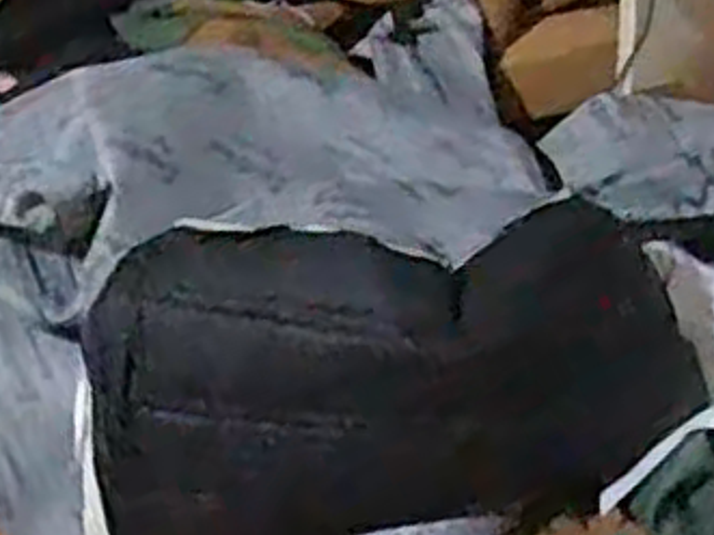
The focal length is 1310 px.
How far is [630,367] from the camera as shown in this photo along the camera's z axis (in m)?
0.921

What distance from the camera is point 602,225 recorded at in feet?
2.974

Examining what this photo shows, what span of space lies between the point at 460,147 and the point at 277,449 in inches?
11.80

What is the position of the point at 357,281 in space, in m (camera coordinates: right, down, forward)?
(0.000, 0.009, 0.888)

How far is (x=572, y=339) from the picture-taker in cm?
91.7

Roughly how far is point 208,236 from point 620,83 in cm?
38.5

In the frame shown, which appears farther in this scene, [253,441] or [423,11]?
[423,11]

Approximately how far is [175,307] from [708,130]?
1.453ft

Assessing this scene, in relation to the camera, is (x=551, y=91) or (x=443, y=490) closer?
(x=443, y=490)

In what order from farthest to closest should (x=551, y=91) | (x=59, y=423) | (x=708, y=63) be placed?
(x=708, y=63) > (x=551, y=91) > (x=59, y=423)

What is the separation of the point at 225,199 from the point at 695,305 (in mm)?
382

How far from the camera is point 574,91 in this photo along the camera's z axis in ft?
3.702

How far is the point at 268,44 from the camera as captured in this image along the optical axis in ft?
3.950

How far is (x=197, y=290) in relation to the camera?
0.897m

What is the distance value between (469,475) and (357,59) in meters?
0.475

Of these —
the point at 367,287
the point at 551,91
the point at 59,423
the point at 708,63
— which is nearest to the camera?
the point at 367,287

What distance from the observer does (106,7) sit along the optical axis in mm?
1341

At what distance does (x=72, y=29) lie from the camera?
134.2 centimetres

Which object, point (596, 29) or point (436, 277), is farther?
point (596, 29)

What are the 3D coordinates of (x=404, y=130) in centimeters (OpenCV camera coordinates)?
(3.9, -11.3, 107.7)

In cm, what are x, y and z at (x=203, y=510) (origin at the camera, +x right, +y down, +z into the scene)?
(-10.6, 16.8, 93.6)

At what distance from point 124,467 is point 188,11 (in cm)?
57.7

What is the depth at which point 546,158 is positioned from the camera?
108.1 centimetres
